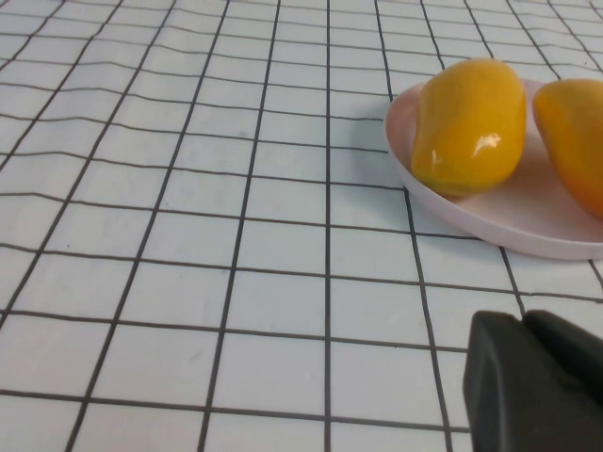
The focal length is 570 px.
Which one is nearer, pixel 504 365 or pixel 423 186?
pixel 504 365

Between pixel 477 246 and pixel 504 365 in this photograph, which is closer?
pixel 504 365

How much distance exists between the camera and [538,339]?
0.096 metres

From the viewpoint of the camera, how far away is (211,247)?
30.6 centimetres

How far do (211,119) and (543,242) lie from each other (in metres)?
0.231

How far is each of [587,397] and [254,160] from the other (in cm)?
30.4

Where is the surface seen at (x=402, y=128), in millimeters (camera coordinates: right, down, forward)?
(70, -70, 380)

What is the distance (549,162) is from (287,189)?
0.575ft

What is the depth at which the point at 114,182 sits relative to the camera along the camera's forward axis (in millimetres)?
341

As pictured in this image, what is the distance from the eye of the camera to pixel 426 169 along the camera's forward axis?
0.321 meters

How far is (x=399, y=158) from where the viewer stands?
13.99 inches

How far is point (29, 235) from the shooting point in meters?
0.303

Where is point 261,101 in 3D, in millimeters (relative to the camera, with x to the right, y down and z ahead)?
(-27, -99, 426)

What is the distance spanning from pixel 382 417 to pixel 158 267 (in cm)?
13.4

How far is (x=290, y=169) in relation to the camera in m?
0.363

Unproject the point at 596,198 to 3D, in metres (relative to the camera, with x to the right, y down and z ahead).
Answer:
(0.160, -0.019, 0.307)

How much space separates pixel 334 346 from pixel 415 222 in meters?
0.104

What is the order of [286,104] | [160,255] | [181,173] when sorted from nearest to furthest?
[160,255]
[181,173]
[286,104]

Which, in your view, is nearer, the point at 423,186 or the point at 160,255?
the point at 160,255

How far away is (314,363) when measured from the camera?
0.836ft

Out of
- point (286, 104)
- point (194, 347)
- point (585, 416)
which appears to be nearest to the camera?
point (585, 416)

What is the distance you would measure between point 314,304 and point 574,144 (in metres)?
0.170

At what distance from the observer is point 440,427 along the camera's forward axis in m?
0.236
